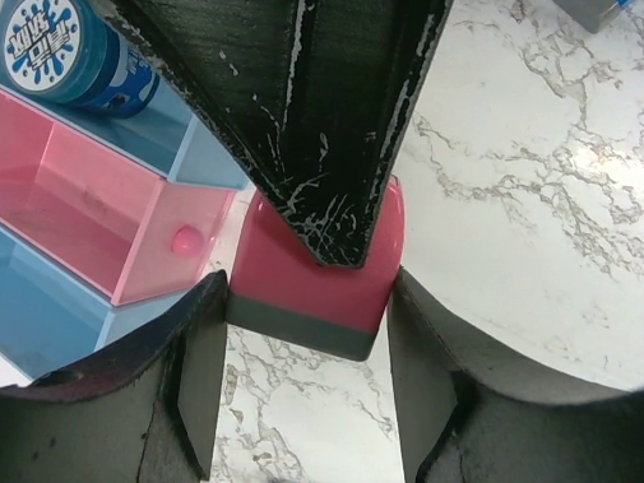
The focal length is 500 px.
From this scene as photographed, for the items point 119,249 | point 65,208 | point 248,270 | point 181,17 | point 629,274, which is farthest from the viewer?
point 65,208

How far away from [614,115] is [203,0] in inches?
9.38

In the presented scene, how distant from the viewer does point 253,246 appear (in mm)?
131

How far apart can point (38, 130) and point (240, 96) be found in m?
0.333

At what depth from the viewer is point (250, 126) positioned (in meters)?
0.101

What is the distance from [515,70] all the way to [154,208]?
8.10 inches

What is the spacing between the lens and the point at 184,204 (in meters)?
0.279

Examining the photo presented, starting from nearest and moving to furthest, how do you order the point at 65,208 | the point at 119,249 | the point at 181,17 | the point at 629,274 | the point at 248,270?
1. the point at 181,17
2. the point at 248,270
3. the point at 629,274
4. the point at 119,249
5. the point at 65,208

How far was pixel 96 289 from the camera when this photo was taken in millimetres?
276

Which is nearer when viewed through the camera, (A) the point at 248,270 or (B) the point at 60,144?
(A) the point at 248,270

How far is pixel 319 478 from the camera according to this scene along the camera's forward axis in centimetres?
31.4

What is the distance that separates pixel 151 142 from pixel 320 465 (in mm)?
236

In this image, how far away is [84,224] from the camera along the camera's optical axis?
13.61 inches

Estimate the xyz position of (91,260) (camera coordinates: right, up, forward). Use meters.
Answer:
(-0.139, -0.011, 0.299)

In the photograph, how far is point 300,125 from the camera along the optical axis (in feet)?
0.329

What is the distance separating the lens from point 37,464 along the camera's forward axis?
0.162ft

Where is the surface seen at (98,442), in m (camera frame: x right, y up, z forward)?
(-0.025, -0.022, 0.056)

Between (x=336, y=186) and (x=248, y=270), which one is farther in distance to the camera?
(x=248, y=270)

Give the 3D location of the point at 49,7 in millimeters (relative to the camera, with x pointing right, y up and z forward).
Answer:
(-158, 136, 279)

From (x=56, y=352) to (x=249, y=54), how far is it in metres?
0.302

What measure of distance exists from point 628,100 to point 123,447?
27.7 centimetres

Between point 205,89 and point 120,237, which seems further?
point 120,237

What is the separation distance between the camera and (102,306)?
0.362m
